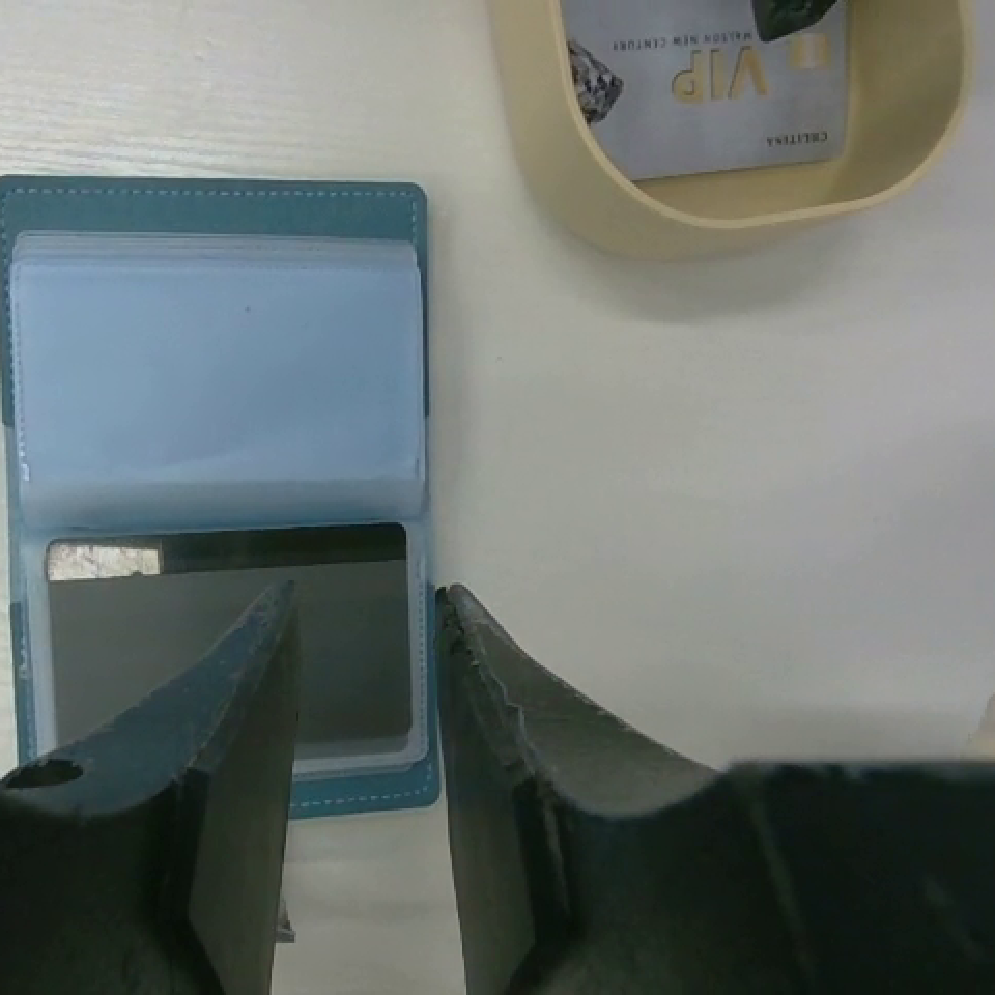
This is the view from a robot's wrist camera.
> Forward gap along the gripper's axis between gripper tips and the blue card holder at (206, 197)? Answer in cm. Leave out the unit.
11.1
> By how much, and which way, is the dark card at (330, 571) off to the side of the gripper? Answer in cm. Leave out the unit. Positive means right.
-0.9
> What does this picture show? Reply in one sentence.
A dark two-fingered gripper hovers over a pale tabletop with an open teal card holder on the left and a cream container holding a grey VIP card at the top right.
> how much further forward from the jaw tips to the dark card at (330, 571)
Answer in cm. Leave out the unit.
4.3
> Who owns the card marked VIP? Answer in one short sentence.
The photo doesn't show who owns it, so I can't tell.
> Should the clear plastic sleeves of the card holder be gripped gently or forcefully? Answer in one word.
Gently
